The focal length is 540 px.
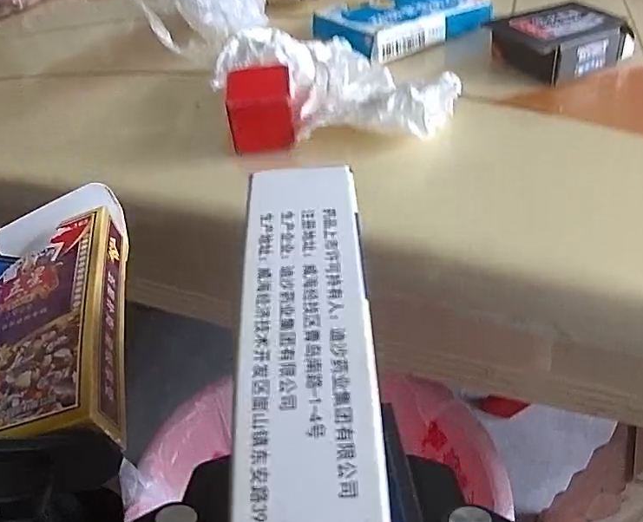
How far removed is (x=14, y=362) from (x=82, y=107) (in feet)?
0.766

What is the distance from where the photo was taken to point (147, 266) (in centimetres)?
26.0

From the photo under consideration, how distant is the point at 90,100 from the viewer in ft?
1.046

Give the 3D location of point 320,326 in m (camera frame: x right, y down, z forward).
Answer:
(0.000, 0.010, 0.078)

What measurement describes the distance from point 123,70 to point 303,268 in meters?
0.325

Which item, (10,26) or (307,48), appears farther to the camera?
(10,26)

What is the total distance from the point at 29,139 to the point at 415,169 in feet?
0.786

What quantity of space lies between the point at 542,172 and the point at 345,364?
0.611ft

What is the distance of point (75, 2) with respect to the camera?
0.521m

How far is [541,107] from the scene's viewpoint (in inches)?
10.24

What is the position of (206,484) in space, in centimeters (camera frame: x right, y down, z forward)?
(-2.1, 4.0, 8.8)

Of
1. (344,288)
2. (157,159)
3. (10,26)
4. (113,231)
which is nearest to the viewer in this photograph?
(344,288)

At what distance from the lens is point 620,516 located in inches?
12.61

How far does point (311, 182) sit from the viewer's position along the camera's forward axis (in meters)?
0.100

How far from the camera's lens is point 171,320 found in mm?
787

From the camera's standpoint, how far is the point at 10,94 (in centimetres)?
35.8

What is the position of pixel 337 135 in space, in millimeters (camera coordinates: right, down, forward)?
(8, -61, 254)

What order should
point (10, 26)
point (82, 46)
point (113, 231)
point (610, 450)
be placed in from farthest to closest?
point (10, 26), point (82, 46), point (610, 450), point (113, 231)

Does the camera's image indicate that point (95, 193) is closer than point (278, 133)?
Yes

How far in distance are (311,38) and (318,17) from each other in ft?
0.084

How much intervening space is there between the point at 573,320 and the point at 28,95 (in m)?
0.387

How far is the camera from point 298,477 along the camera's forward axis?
0.062 m

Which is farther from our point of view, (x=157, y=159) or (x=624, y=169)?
(x=157, y=159)
